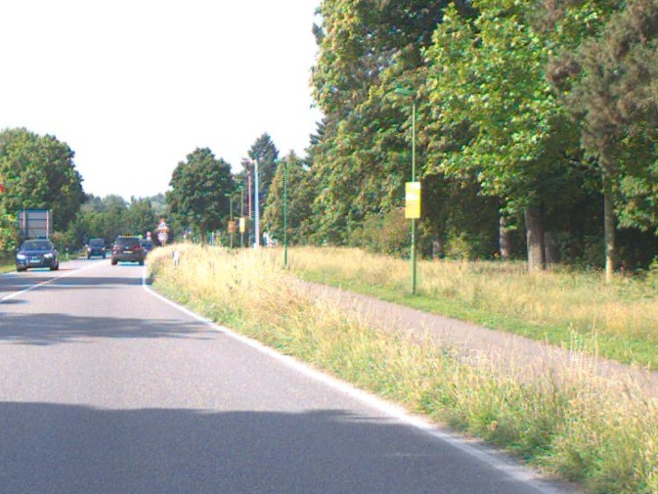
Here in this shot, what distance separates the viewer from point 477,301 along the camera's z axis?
34863mm

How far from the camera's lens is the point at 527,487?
1023cm

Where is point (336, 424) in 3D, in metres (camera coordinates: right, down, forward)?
(0.06, 1.42, 13.36)

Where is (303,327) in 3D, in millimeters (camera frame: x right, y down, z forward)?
(-336, 999, 20792)

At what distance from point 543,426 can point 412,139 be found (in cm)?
4298

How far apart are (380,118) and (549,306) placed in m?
25.1

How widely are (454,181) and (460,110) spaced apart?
1013 cm

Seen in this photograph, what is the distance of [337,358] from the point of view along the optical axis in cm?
1863

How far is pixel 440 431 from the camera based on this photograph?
13.0m

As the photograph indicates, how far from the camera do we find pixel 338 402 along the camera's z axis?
49.7 feet

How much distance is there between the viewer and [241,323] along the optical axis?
86.3 ft

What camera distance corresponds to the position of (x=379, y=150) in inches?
2137

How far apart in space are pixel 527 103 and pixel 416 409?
26.1 metres

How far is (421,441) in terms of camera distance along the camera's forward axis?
12.3 metres

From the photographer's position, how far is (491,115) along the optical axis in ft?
141

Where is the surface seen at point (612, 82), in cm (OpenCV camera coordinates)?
(544, -305, 3148)

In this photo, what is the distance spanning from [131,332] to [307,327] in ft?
16.3
